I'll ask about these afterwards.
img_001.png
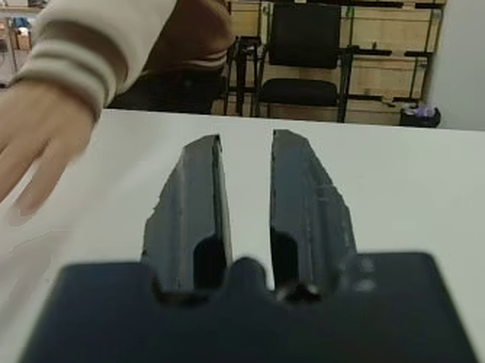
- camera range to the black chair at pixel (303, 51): 250 cm
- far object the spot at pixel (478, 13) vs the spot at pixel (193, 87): the spot at pixel (478, 13)
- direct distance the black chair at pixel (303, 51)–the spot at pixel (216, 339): 260 cm
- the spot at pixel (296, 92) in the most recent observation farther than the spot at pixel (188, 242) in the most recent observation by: 230 cm
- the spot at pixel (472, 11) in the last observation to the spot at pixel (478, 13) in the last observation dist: 4 cm
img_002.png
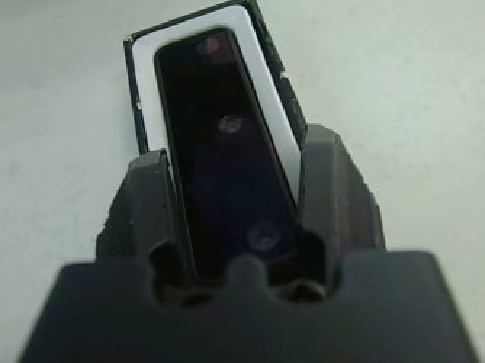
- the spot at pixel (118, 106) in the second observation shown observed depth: 16 cm
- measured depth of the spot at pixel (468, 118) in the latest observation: 13 cm
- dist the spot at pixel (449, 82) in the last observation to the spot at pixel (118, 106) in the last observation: 11 cm
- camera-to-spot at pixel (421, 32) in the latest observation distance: 15 cm
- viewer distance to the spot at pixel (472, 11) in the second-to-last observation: 228 cm
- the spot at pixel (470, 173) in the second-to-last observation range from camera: 47 cm
